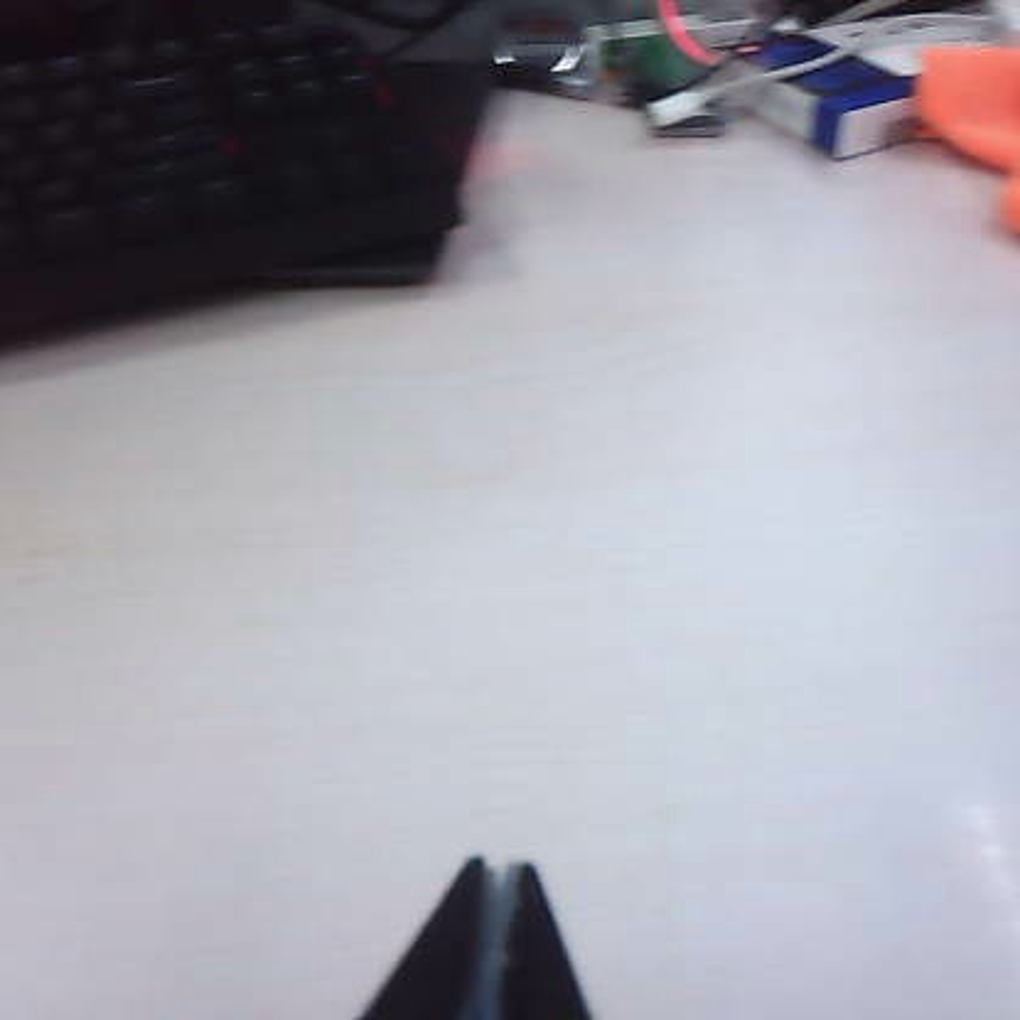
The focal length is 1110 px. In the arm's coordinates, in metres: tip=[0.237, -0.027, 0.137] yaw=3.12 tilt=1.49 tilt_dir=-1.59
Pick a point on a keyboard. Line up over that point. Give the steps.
Keyboard: pixel (97, 160)
Spot straight below the gripper: below the image
Gap right in the image: about -0.174 m
Gap up in the image: about 0.318 m
Image right, in the arm's axes = (cos(yaw), sin(yaw)) = (cos(3.12), sin(3.12)) = (-1.000, 0.022)
Image up, in the arm's axes = (-sin(yaw), cos(yaw)) = (-0.022, -1.000)
Move = gap right * image right + gap up * image up = -0.174 * (-1.000, 0.022) + 0.318 * (-0.022, -1.000) = (0.167, -0.322) m
Goal = tip + move = (0.237, -0.027) + (0.167, -0.322) = (0.404, -0.349) m
Distance to move = sqrt(0.167^2 + (-0.322)^2) = 0.363 m
Lined up already (within 0.02 m)? 0.363 >= 0.02, so no
